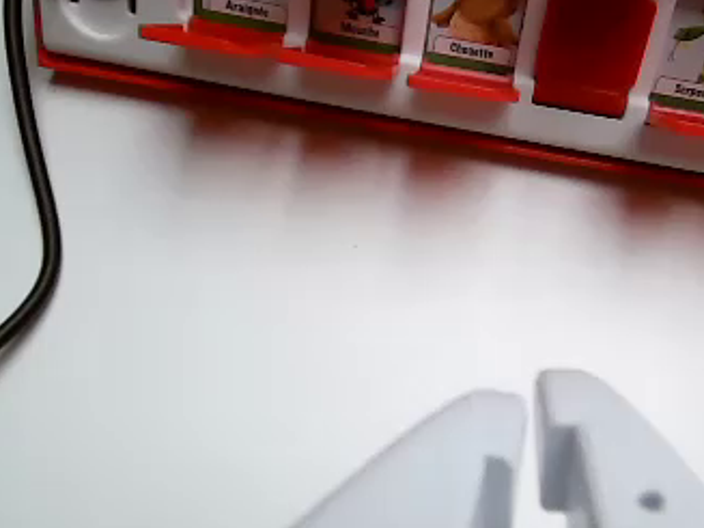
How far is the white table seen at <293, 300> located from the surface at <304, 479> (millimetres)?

48

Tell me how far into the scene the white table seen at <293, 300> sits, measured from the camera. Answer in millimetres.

205

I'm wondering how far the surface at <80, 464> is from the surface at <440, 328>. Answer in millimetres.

95

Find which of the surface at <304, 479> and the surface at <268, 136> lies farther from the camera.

surface at <268, 136>

